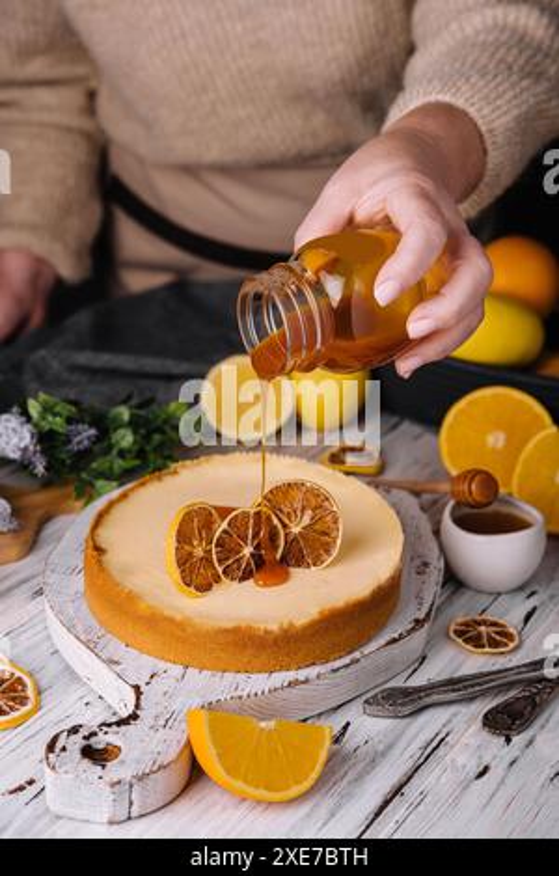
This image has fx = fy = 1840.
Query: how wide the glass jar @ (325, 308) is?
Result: 8.4 cm
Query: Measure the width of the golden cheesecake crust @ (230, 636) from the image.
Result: 17.9 cm
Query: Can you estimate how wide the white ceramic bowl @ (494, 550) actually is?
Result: 6.9 cm
